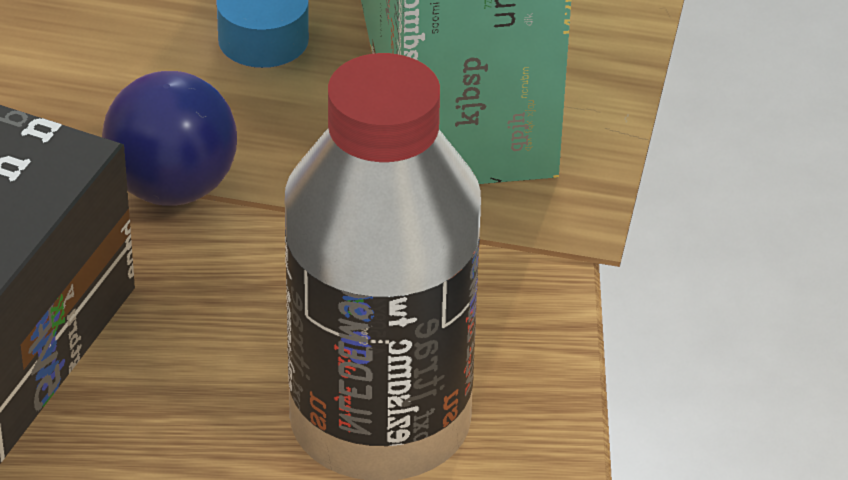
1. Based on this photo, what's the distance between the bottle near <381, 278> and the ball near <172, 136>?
Around 5.3 inches, point to point.
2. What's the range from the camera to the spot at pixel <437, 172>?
The spot at pixel <437, 172> sits about 28.6 inches away.
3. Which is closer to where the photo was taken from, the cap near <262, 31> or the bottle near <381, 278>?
It looks like the bottle is nearer.
